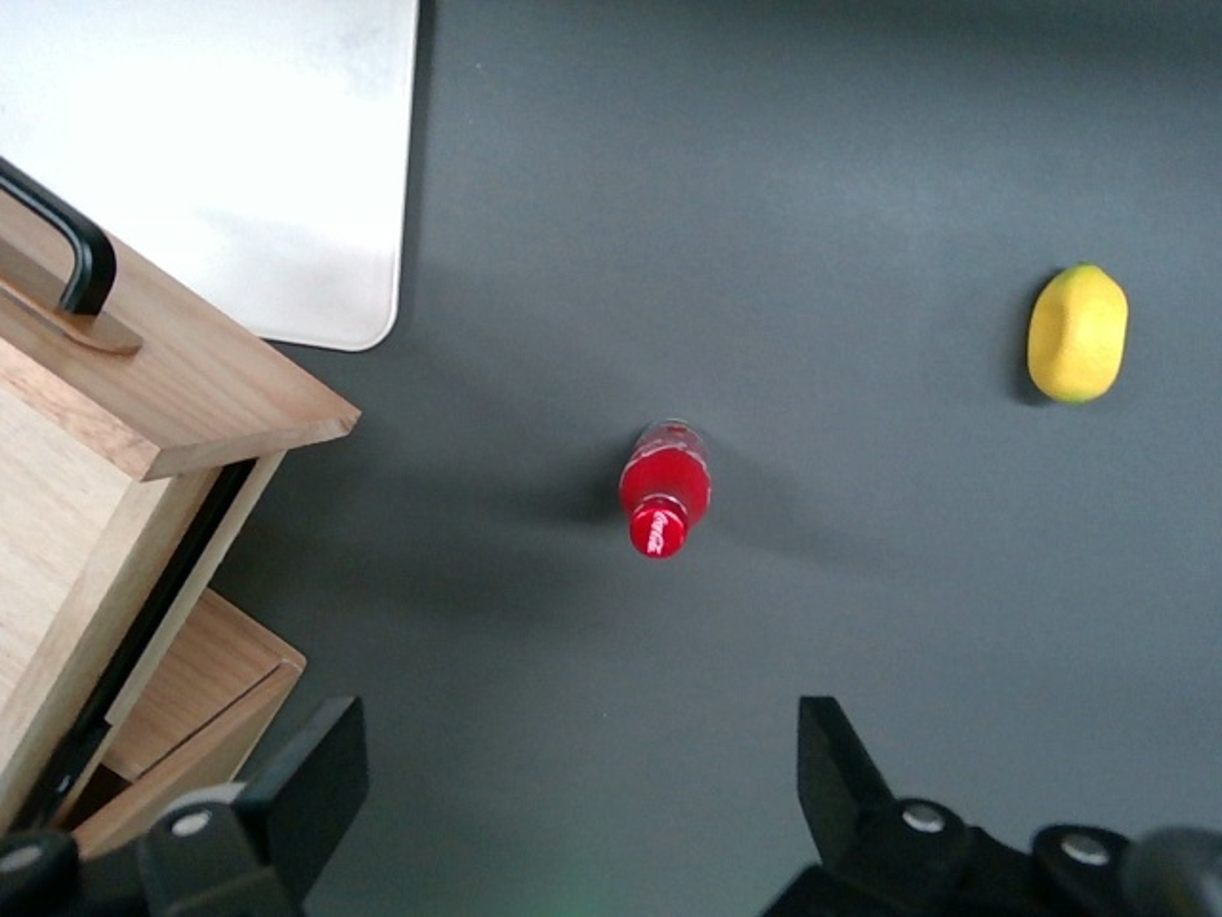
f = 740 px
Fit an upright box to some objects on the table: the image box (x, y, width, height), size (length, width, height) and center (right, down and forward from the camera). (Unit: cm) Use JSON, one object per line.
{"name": "red bottle", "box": [621, 420, 91, 140], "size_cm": [4.7, 4.1, 19.3], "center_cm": [3.4, 0.7, 44.2]}

